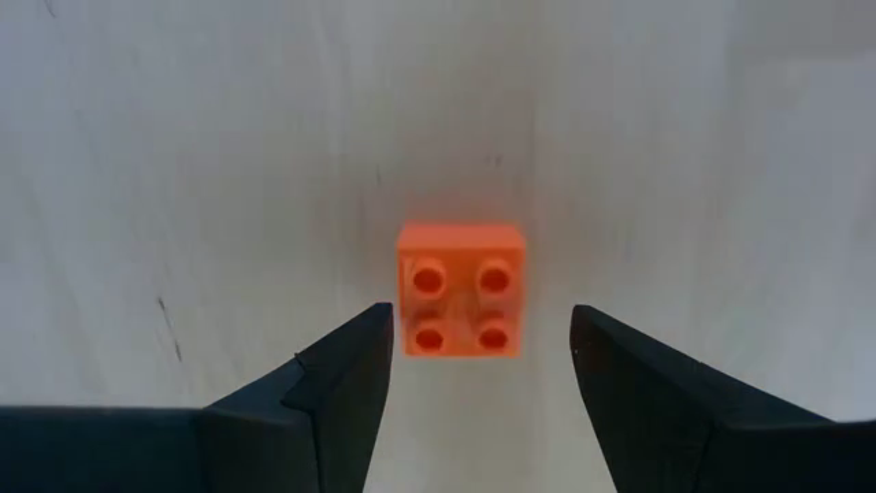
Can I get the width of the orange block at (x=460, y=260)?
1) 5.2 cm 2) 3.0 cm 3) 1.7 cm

2

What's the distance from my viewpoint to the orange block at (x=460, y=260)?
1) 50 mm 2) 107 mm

2

